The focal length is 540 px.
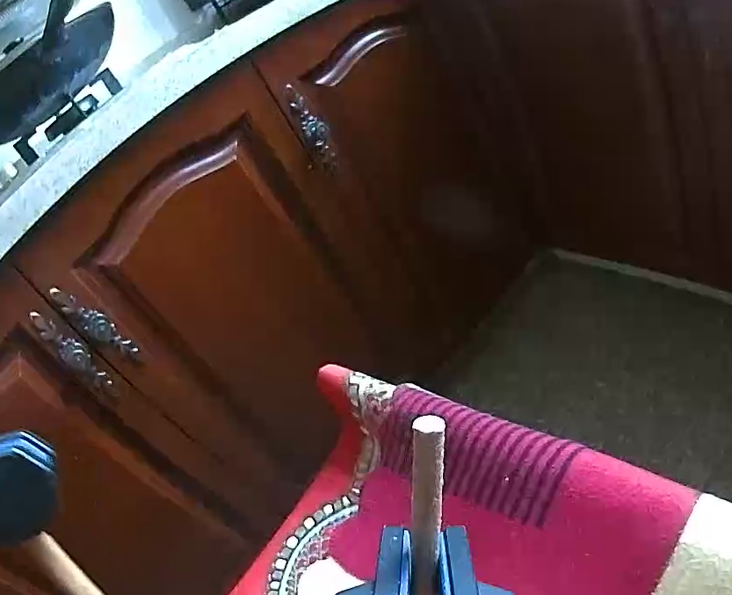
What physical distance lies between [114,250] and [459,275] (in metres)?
0.641

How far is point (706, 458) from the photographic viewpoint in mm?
702

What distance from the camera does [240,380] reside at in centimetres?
77.7

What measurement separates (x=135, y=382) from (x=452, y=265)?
60.7 cm

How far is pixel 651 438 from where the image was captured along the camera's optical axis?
77.9cm

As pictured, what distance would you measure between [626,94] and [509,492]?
2.435ft

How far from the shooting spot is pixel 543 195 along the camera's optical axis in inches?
42.36

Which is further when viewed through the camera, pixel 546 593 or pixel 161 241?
pixel 161 241

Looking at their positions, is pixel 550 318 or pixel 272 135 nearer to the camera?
pixel 272 135

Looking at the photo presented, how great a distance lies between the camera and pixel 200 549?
30.55 inches

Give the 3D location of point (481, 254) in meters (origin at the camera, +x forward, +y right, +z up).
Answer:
(1.065, 0.227, 0.089)

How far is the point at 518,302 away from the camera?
114.4 cm

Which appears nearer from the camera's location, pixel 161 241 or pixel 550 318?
pixel 161 241

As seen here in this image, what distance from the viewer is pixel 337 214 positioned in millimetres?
827

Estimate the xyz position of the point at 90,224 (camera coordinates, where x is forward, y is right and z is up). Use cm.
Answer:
(59.6, -33.3, 10.1)

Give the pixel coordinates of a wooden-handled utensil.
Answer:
[426,487]

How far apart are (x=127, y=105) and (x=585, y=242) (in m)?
0.908

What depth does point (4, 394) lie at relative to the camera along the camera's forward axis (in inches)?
21.86
